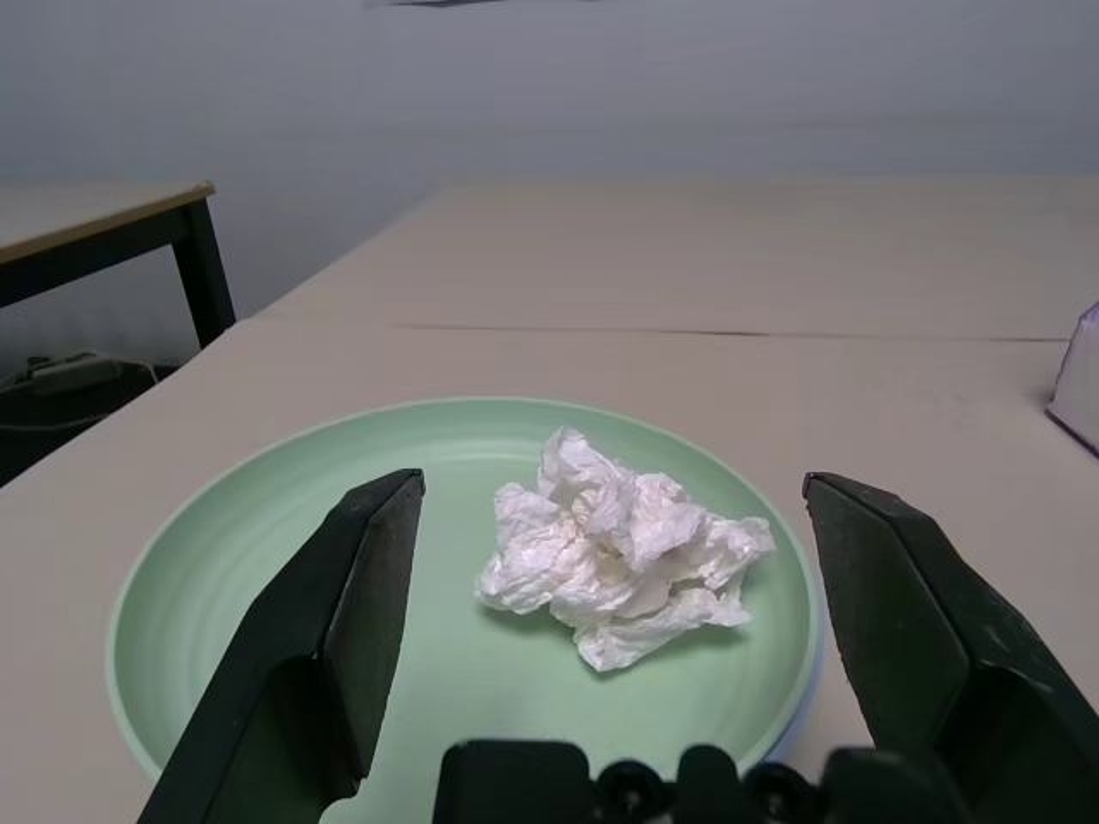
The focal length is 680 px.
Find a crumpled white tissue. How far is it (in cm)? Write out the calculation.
Location: (619, 548)
Edges: (496, 508), (744, 624)
Span in pixels = sqrt((744 - 496)^2 + (624 - 508)^2) = 274 px
Actual span: about 7.6 cm
Distance from the camera = focal length * actual span / span in pixels = 680 * 7.6 / 274 = 18.9 cm
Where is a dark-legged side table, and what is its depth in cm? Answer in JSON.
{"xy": [103, 224], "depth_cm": 86.3}
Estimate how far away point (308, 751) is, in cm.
7.9
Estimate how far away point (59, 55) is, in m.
1.376
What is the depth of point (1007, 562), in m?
0.230
